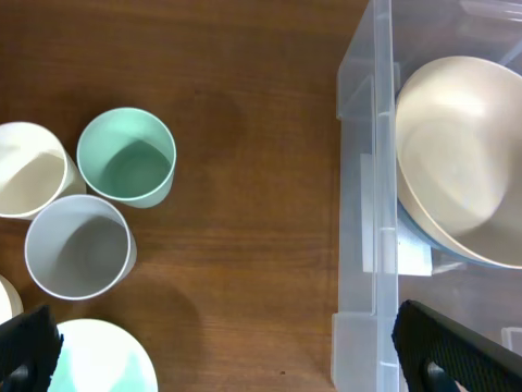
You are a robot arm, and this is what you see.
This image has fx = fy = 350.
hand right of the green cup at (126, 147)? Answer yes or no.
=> Yes
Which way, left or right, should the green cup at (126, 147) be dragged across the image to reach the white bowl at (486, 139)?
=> Right
